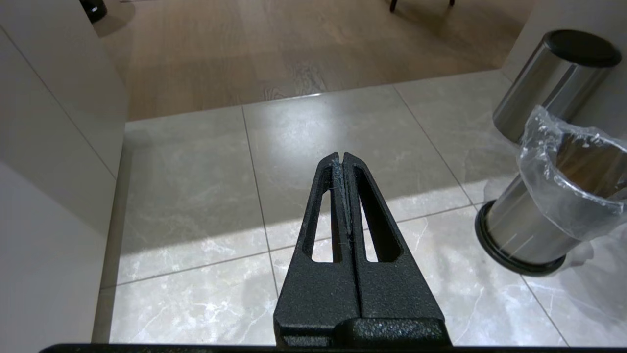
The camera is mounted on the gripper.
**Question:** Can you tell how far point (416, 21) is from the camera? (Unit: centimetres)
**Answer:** 174.1 centimetres

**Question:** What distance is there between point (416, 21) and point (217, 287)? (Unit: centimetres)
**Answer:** 168.0 centimetres

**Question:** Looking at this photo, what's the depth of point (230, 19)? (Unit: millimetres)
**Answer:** 1722 millimetres

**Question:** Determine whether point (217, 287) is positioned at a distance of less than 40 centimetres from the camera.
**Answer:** no

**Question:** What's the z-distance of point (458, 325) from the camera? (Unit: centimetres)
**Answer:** 73.8 centimetres

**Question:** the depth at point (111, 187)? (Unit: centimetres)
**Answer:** 80.7 centimetres

